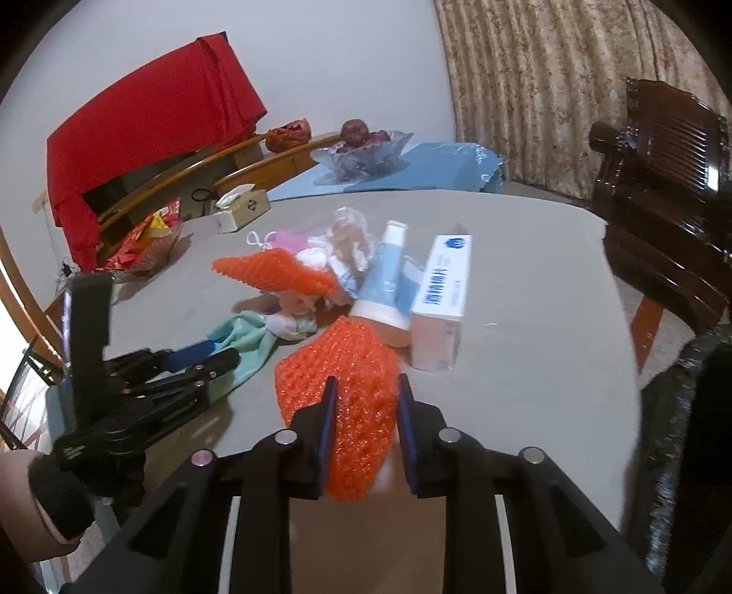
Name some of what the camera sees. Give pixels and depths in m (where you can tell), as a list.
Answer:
- white carton (444, 297): 0.169 m
- orange foam net (343, 389)
- blue-and-white tube (384, 283): 0.189 m

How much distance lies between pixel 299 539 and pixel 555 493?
142mm

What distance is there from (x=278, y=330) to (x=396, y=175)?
51.4cm

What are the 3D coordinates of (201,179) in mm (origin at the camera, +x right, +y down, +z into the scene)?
(-950, -764, 1287)

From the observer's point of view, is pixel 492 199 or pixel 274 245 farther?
pixel 492 199

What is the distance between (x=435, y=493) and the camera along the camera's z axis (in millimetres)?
64

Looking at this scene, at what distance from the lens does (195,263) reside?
1.589ft

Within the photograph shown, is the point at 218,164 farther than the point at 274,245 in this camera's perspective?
Yes

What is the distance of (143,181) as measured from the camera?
38.46 inches

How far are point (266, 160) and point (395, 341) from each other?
51.67 inches

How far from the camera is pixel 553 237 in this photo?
292mm

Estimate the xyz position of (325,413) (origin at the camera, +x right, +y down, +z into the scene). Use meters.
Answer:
(-0.014, 0.036, 0.094)

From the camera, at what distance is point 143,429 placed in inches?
4.32

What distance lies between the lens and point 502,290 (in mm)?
242

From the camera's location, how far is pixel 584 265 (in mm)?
241

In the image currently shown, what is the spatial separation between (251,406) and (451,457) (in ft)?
0.59

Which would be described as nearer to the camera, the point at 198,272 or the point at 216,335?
the point at 216,335

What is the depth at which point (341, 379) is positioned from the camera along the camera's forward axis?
0.439 feet
